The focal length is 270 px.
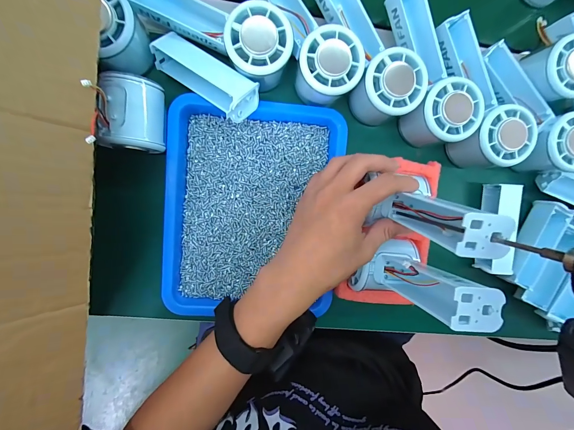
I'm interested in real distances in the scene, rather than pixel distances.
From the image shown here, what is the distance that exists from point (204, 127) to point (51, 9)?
131 millimetres

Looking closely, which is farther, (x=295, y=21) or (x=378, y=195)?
(x=295, y=21)

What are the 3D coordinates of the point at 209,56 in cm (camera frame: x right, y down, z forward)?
(-7.2, -14.5, 25.3)

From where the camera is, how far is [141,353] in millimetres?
396

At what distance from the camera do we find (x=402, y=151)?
1.033ft

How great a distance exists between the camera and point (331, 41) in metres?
0.234

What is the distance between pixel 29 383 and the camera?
180 millimetres

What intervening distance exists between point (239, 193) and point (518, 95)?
0.310 m

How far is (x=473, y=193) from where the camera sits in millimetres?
329

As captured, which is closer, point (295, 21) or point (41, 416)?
point (41, 416)

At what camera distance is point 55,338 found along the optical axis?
0.617 ft

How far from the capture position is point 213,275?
0.948 ft

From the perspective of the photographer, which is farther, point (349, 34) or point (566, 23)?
point (566, 23)

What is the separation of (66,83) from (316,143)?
8.10 inches

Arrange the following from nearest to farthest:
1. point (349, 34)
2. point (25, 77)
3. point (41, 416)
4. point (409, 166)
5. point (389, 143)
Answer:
1. point (25, 77)
2. point (41, 416)
3. point (349, 34)
4. point (409, 166)
5. point (389, 143)

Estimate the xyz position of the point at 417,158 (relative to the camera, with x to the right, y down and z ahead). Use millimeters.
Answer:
(148, -64, 313)

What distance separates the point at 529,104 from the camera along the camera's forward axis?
286 mm

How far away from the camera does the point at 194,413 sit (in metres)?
0.241

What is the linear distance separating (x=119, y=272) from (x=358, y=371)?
31.2 centimetres

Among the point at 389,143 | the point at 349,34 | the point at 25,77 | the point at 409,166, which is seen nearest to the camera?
the point at 25,77

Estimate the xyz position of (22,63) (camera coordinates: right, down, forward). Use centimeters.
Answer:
(-15.1, -8.7, 15.7)

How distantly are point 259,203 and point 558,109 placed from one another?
0.379 metres

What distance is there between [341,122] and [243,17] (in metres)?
0.124
